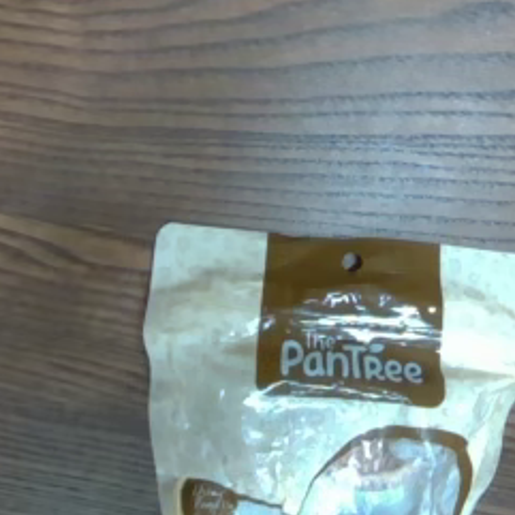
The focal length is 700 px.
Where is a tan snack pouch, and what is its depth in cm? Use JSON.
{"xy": [347, 349], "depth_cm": 26.0}
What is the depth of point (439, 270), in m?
0.276
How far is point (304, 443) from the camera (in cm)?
25.5
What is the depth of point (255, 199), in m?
0.276
